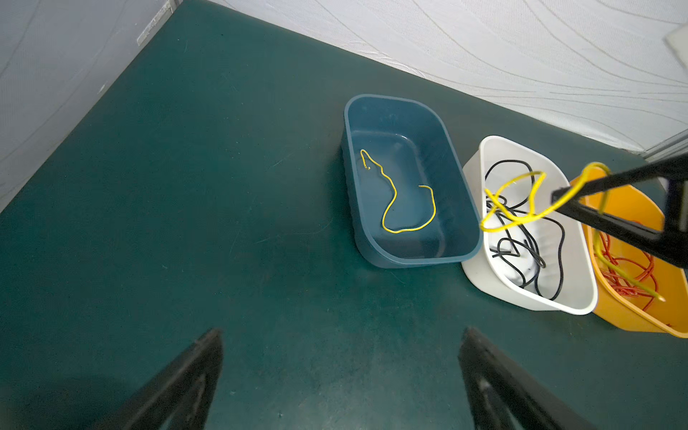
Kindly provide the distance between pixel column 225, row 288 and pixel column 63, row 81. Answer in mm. 332
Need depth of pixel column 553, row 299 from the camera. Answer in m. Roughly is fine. 0.33
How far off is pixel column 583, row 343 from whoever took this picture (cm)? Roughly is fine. 34
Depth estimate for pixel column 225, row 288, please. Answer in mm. 269
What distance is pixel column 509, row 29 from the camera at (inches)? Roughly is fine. 18
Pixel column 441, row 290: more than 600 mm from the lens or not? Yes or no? no
